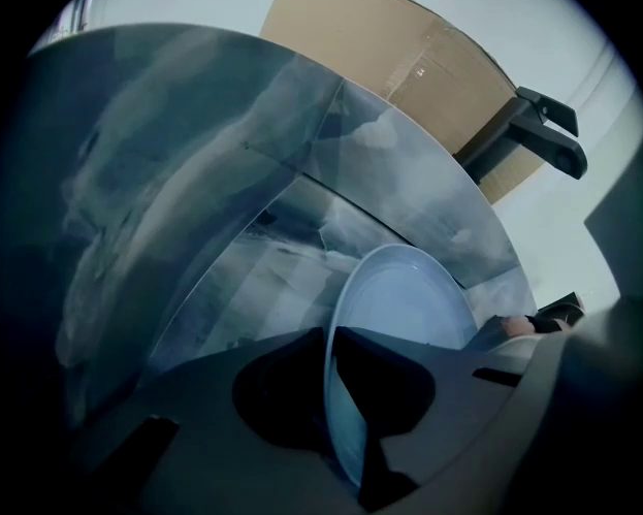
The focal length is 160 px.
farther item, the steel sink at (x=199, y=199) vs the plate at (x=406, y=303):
plate
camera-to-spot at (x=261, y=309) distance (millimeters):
104
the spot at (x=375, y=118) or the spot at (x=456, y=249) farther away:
spot at (x=456, y=249)
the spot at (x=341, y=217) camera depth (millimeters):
190
